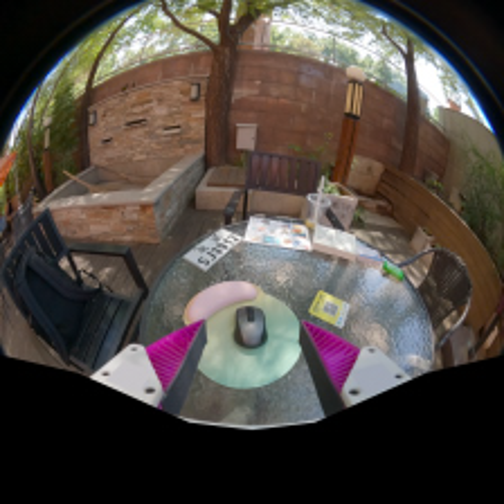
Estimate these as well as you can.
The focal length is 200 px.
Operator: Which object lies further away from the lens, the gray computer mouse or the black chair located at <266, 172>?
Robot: The black chair.
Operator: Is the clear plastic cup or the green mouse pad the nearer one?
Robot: It's the green mouse pad.
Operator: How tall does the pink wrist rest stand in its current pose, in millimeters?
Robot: I'd say 28 mm.
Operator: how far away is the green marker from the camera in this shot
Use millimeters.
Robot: Close to 532 mm.
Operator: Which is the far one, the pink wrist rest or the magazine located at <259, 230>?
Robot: It's the magazine.
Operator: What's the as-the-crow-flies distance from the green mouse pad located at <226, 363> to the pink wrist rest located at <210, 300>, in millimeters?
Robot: Straight line: 134 mm.
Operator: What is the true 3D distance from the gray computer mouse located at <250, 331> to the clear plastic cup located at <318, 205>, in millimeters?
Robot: It comes to 468 mm.
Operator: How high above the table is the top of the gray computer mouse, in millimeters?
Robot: Its top is 37 mm up.
